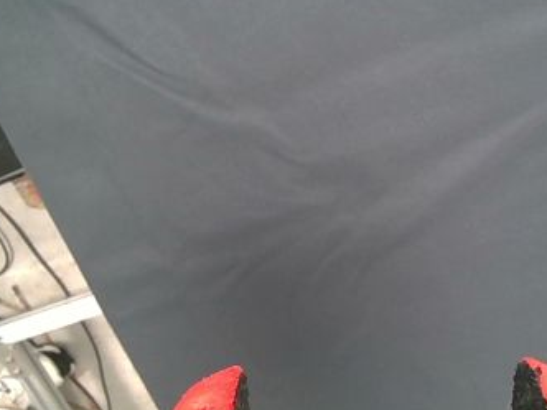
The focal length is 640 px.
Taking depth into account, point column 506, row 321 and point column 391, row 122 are 13.8 cm apart.
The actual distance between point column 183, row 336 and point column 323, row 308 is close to 8.2 cm.
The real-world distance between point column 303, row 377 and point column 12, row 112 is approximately 21.5 cm.
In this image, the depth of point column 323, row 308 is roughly 35.8 cm.
